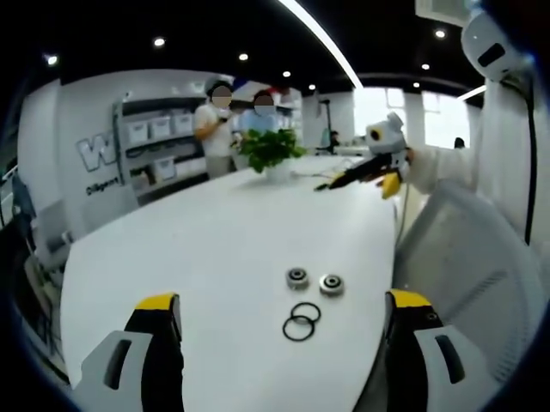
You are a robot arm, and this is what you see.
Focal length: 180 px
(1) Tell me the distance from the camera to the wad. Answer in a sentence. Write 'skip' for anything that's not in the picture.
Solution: skip
(2) What depth would a depth sensor at the camera report for pixel (239, 361)? Tell me briefly.
Solution: Somewhere near 17.4cm.
(3) Pixel (270, 215) or pixel (329, 95): which one is nearer the camera? Answer in a sentence.
Solution: It's pixel (270, 215).
